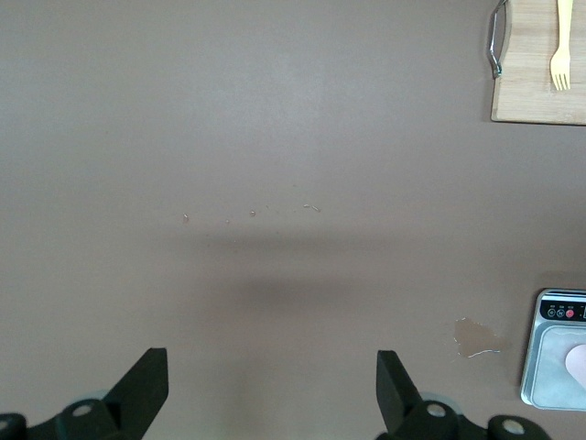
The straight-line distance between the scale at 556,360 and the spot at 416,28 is 54.9 cm.
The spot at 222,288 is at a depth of 56.6 cm.
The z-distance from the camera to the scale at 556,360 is 55.4 cm.
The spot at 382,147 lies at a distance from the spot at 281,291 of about 27.1 cm.
